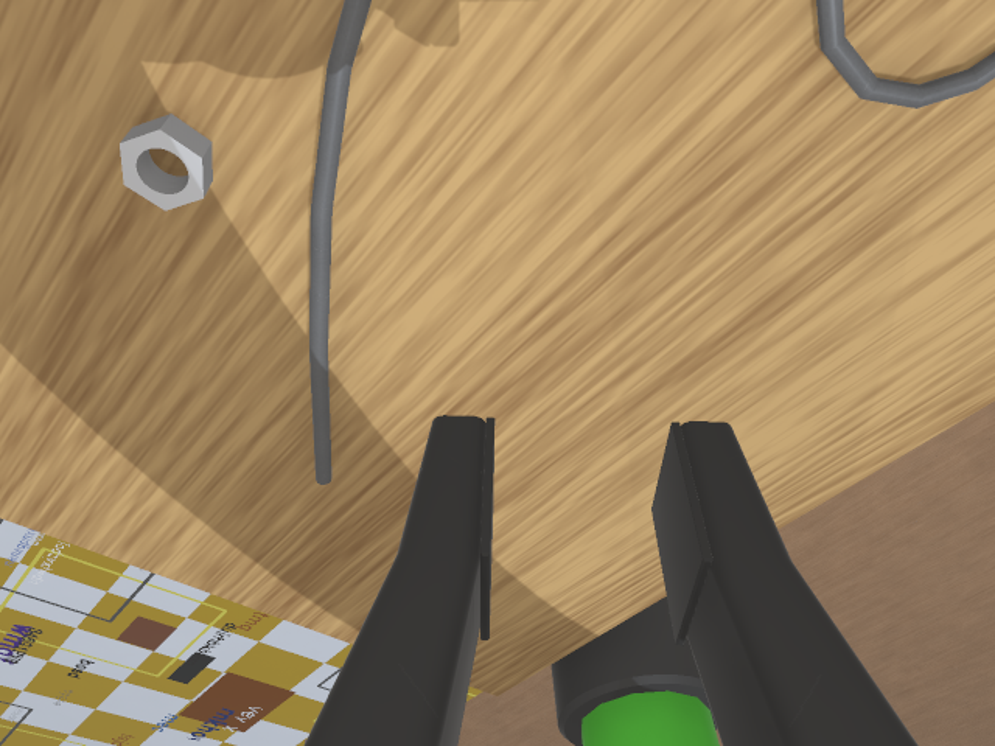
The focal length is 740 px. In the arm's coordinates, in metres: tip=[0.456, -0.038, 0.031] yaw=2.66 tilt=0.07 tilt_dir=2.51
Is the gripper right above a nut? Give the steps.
Nut: pixel (154, 176)
Going straight down, the gripper lands at: (513, 105)
Offset right in the image ≈ -0.093 m
Offset up in the image ≈ -0.017 m
Image right, in the arm's axes = (cos(yaw), sin(yaw)) = (cos(2.66), sin(2.66)) = (-0.886, 0.463)
Image up, in the arm's axes = (-sin(yaw), cos(yaw)) = (-0.463, -0.886)
Move = offset right × image right + offset up × image up = -0.093 × (-0.886, 0.463) + (-0.017) × (-0.463, -0.886) = (0.090, -0.028) m
Goal = tip + move = (0.456, -0.038) + (0.090, -0.028) = (0.546, -0.066) m
Distance to move = √(0.090² + (-0.028)²) = 0.094 m
Lined up (within 0.02 m)? 0.094 ≥ 0.02, so no
